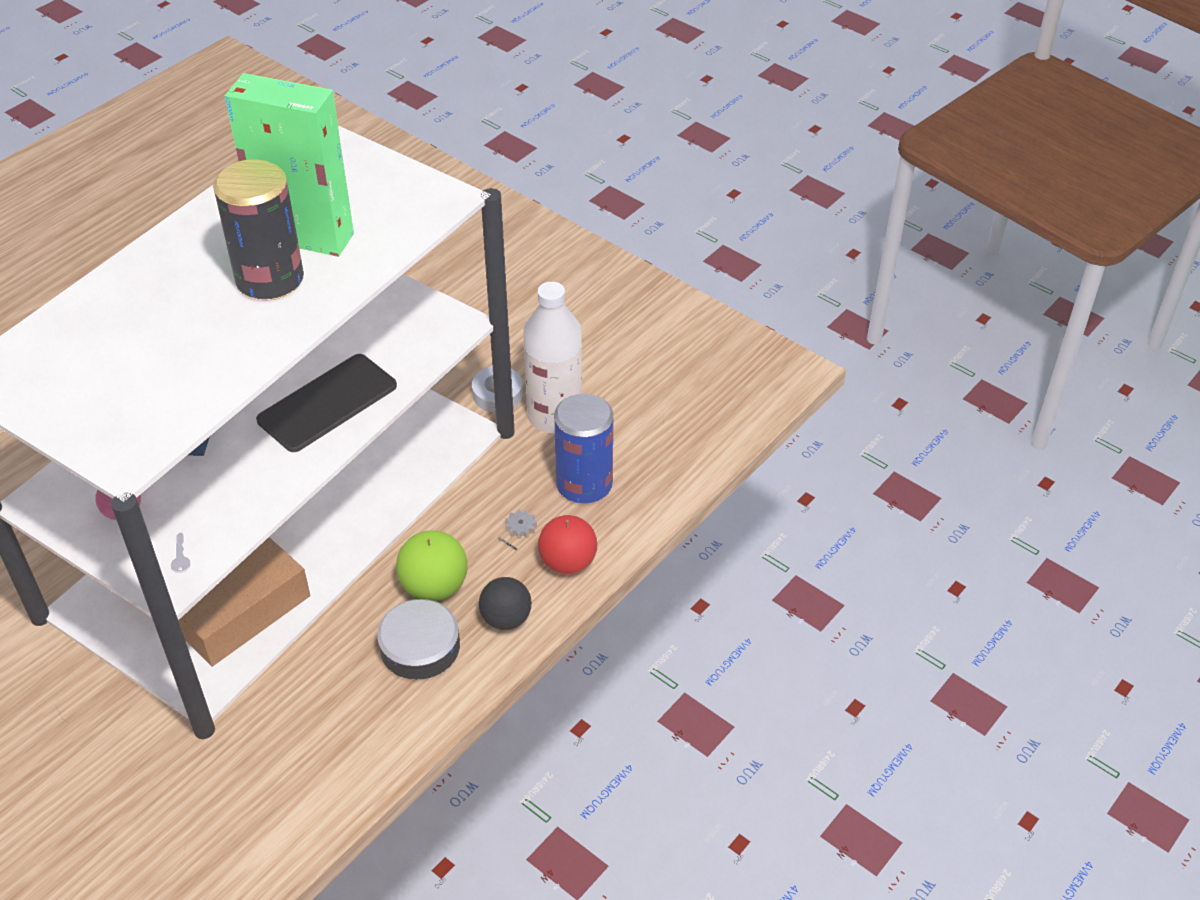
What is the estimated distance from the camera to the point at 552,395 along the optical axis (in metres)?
1.775

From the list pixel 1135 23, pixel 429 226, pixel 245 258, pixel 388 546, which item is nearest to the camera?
pixel 245 258

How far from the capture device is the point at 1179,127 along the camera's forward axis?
2.602m

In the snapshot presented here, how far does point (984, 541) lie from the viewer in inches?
101.37

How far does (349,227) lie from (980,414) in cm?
159.7

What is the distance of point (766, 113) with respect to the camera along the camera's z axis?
3.409 metres

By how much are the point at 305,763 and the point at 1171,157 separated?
5.945ft

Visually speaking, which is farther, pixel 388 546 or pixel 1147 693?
pixel 1147 693

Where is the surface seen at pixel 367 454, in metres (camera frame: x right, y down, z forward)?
(-0.275, 0.005, 1.790)

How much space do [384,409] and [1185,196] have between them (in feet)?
4.988

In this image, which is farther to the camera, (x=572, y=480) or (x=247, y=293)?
(x=572, y=480)

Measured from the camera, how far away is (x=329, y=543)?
1.699m

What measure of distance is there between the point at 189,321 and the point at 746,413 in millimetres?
708

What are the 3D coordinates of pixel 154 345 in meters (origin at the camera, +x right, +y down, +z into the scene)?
(-0.414, -0.097, 1.406)

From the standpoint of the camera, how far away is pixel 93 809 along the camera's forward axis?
1.481 meters

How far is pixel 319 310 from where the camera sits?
1.439 m

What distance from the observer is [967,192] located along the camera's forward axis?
2510 mm

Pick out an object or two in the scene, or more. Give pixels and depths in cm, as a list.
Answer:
- ball (505, 603): 158.8 cm
- bottle (551, 356): 172.8 cm
